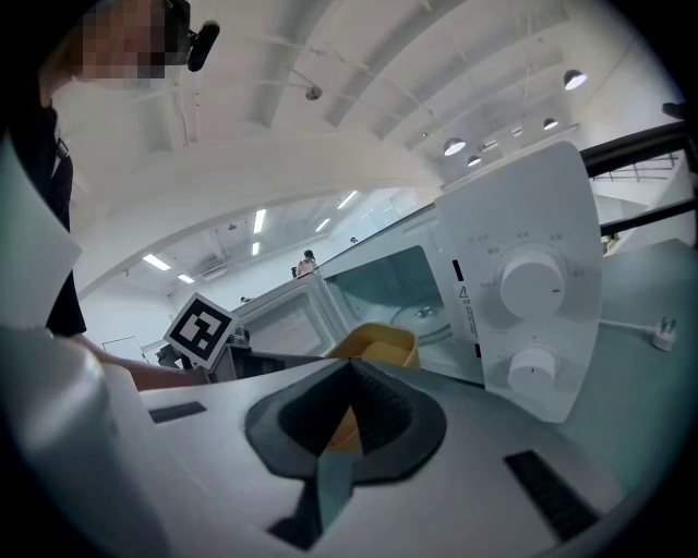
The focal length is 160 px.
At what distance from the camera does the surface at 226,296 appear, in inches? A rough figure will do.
179 inches.
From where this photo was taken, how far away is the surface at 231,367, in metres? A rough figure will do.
0.12 metres.
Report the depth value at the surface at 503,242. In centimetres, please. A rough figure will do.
8 centimetres.
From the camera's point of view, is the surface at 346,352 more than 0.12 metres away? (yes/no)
Yes.
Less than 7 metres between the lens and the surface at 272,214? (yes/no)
Yes.
